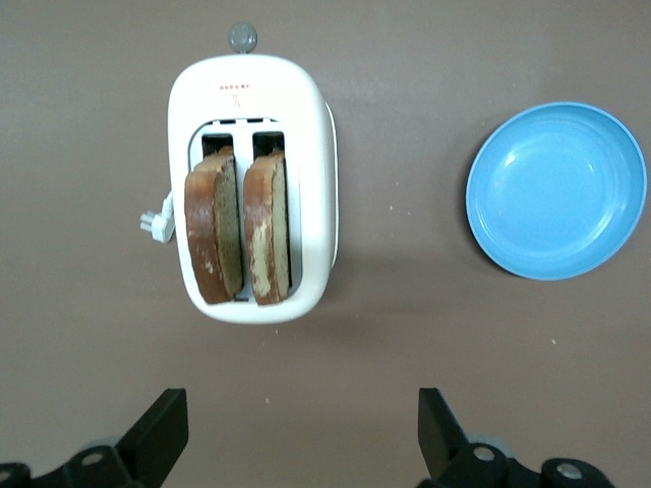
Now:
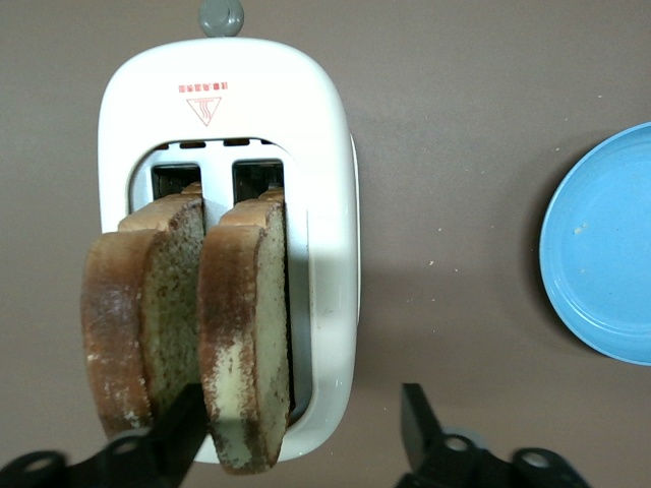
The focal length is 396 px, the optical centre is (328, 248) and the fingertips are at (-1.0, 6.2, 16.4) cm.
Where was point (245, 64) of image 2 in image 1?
[260, 72]
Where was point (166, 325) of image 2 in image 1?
[222, 224]
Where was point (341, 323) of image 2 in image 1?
[321, 237]
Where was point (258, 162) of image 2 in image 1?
[268, 133]
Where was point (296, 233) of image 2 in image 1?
[291, 179]
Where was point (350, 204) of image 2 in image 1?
[327, 163]
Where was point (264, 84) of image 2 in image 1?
[272, 85]
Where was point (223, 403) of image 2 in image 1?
[256, 256]
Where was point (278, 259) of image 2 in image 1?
[282, 191]
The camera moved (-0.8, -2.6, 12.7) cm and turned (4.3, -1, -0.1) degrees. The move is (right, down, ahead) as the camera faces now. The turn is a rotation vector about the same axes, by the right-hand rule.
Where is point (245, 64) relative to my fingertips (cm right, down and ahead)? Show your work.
In image 1: (260, 72)
Lens distortion: small
With the camera's turn undone = (260, 72) rotated by (-4.3, 1, 0.1) degrees = (269, 107)
Parallax in y = 107 - 64 = 43 px
Pixels from centre = 107 - 248 = -141 px
Depth = (focal length × move down - pixels from centre × move ahead) / parallax = (396 × (-2.6) - (-141) × 12.7) / 43 = (-1029.6 - (-1790.7)) / 43 = 761.1 / 43 = 17.7 cm
Right of the camera = (x - centre x) × depth / focal length = (245 - 328) × 17.7 / 396 = -3.7 cm
Down from the camera = (y - centre y) × depth / focal length = (64 - 248) × 17.7 / 396 = -8.2 cm
From the fingertips = (right, down, depth) - fingertips = (-3.7, -8.2, 17.7) - (-1.0, 6.2, 16.4) = (-2.7, -14.4, 1.3) cm
Between the fingers? no
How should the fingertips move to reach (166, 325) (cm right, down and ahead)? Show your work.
In image 1: (222, 224)
Lens distortion: small
With the camera's turn undone = (222, 224) rotated by (-4.3, 1, 0.1) degrees = (230, 254)
Parallax in y = 254 - 325 = -71 px
Pixels from centre = 254 - 248 = 6 px
Depth = (focal length × move down - pixels from centre × move ahead) / parallax = (396 × (-2.6) - 6 × 12.7) / (-71) = (-1029.6 - 76.2) / (-71) = -1105.8 / (-71) = 15.6 cm
Right of the camera = (x - centre x) × depth / focal length = (166 - 328) × 15.6 / 396 = -6.4 cm
Down from the camera = (y - centre y) × depth / focal length = (325 - 248) × 15.6 / 396 = 3.0 cm
From the fingertips = (right, down, depth) - fingertips = (-6.4, 3.0, 15.6) - (-1.0, 6.2, 16.4) = (-5.4, -3.2, -0.8) cm
Between the fingers? no
